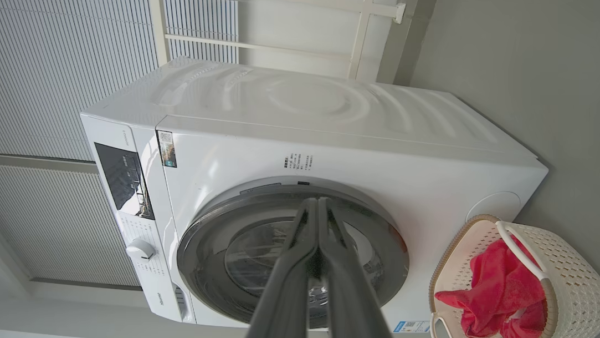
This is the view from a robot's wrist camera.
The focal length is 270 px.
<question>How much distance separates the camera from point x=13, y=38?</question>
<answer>Depth: 45.1 inches.</answer>
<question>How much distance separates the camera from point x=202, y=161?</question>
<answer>Depth: 17.7 inches.</answer>
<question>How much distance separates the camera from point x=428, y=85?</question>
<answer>Depth: 36.8 inches.</answer>
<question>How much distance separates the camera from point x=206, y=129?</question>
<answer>Depth: 17.1 inches.</answer>
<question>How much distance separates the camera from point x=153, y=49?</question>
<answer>Depth: 46.5 inches.</answer>
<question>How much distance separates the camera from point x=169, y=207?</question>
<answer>Depth: 20.3 inches.</answer>
